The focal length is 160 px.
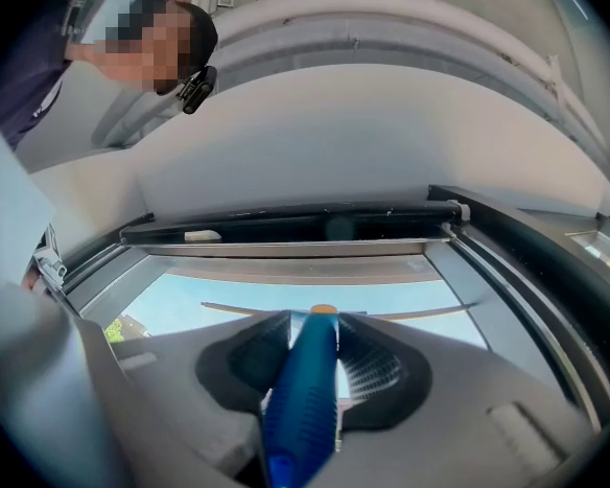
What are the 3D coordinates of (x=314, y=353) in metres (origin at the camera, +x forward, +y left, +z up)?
(0.093, -0.006, -0.073)

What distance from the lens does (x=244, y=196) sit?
1.162ft

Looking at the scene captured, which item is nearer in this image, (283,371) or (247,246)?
(283,371)

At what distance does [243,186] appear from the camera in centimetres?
34.2

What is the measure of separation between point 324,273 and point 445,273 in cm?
19.5

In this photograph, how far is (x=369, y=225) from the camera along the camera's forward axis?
0.192 metres

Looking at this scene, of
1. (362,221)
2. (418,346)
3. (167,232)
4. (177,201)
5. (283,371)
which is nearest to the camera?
(418,346)

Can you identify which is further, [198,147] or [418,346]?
[198,147]

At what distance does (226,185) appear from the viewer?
348 mm

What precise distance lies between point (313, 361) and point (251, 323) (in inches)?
1.83

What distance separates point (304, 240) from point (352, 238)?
0.063 metres

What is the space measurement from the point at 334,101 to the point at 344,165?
0.126 metres

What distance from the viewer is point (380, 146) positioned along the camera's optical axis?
25.6 cm

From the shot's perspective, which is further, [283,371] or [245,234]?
[245,234]

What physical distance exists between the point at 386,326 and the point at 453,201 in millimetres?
235

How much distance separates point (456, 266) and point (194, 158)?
0.567 meters

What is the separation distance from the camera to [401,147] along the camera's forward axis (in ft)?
0.811

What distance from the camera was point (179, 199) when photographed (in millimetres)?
390

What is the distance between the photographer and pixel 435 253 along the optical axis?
0.701 feet

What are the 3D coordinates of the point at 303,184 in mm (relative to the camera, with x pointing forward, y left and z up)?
(319, 4, 125)

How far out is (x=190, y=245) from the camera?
0.791 ft

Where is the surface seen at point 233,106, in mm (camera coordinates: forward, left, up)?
(258, 158, 293)

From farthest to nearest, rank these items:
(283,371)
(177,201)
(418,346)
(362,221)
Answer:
(177,201) > (362,221) > (283,371) > (418,346)
